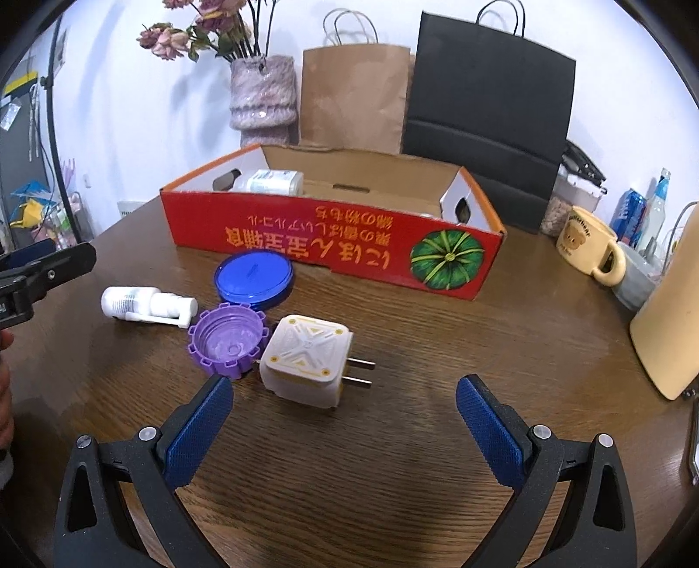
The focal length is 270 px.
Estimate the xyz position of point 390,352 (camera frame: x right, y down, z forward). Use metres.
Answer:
(0.030, 0.038, 0.177)

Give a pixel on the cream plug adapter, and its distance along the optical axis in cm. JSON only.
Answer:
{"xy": [308, 365], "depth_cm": 12.9}

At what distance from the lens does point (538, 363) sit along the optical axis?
0.559 feet

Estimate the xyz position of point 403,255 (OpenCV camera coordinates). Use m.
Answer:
(0.045, -0.032, 0.206)

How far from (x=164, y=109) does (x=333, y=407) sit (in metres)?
0.886

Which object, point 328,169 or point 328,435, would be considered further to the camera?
point 328,169

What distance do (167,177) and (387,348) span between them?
0.879 meters

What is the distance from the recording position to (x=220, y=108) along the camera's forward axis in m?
0.486

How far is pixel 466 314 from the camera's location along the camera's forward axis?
208 millimetres

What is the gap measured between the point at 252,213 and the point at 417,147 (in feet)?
0.931

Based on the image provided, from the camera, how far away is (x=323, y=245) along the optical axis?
8.55 inches

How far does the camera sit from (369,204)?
14.23 inches

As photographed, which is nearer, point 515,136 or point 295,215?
point 295,215

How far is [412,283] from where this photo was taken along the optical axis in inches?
8.77

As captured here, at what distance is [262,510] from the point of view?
9.6cm

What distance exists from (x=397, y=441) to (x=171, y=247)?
299 mm

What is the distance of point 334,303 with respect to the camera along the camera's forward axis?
209 mm

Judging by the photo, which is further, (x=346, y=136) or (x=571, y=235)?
(x=346, y=136)
